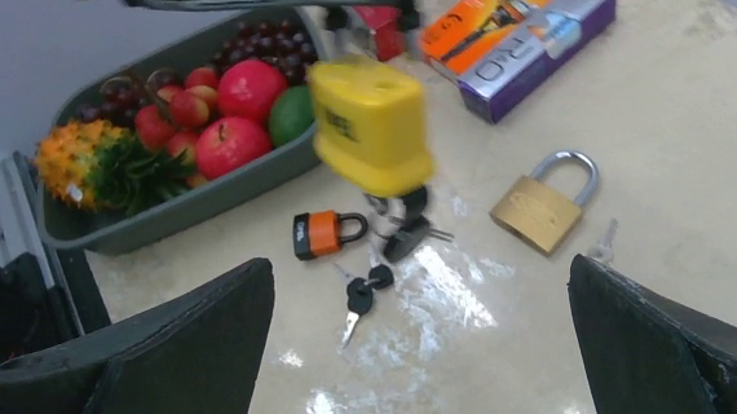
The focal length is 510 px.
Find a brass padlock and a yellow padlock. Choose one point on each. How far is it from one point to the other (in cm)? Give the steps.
Brass padlock: at (533, 211), depth ≈ 44.7 cm
Yellow padlock: at (369, 105), depth ≈ 15.7 cm
Difference across the image ≈ 11.8 cm
Depth difference = 44.7 − 15.7 = 29.0 cm
Distance = √(difference across the image² + depth difference²) = √(11.8² + 29.0²) = 31.3 cm
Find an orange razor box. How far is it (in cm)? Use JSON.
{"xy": [469, 30], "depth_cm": 57.0}
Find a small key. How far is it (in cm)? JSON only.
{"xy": [360, 295], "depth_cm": 45.9}
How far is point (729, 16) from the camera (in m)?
0.518
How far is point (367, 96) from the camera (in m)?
0.159
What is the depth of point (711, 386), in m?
0.076
